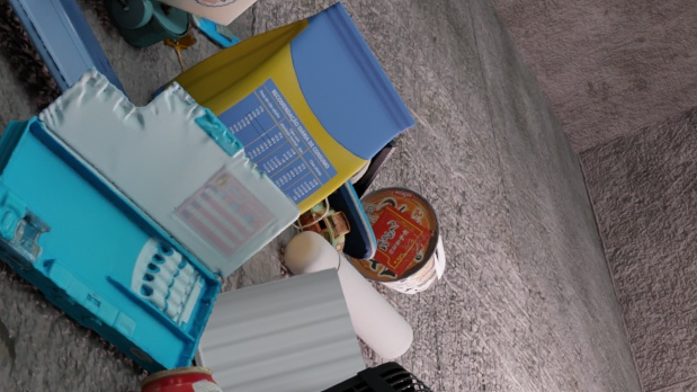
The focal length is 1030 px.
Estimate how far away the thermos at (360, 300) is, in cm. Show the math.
Edge pixels: (290, 238), (407, 351)
Physical size across the line of sight ≈ 18.3 cm
Size in the image = √((407 - 290)² + (351 - 238)²) = 163 px
Depth = focal length × physical size / size in the image = 1030 × 18.3 / 163 = 115.6 cm
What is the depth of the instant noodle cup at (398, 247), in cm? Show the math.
Edge pixels: (399, 187), (400, 293)
Physical size across the line of sight ≈ 13.5 cm
Size in the image = √((400 - 399)² + (293 - 187)²) = 106 px
Depth = focal length × physical size / size in the image = 1030 × 13.5 / 106 = 131.2 cm
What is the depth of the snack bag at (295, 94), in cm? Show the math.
Edge pixels: (238, 42), (337, 189)
Physical size across the line of sight ≈ 16.6 cm
Size in the image = √((337 - 238)² + (189 - 42)²) = 177 px
Depth = focal length × physical size / size in the image = 1030 × 16.6 / 177 = 96.6 cm
